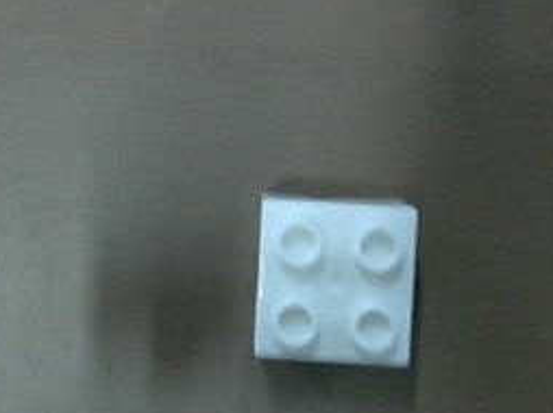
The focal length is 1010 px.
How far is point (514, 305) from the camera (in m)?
0.220
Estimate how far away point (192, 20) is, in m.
0.220
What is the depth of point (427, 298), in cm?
22.1
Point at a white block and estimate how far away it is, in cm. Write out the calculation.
Pixel: (334, 301)
Endpoints: (330, 362), (340, 200)
Span in the image = sqrt((340 - 330)^2 + (362 - 200)^2) = 162 px
Real span: about 3.4 cm
Depth = focal length * real span / span in the image = 1010 * 3.4 / 162 = 21.2 cm
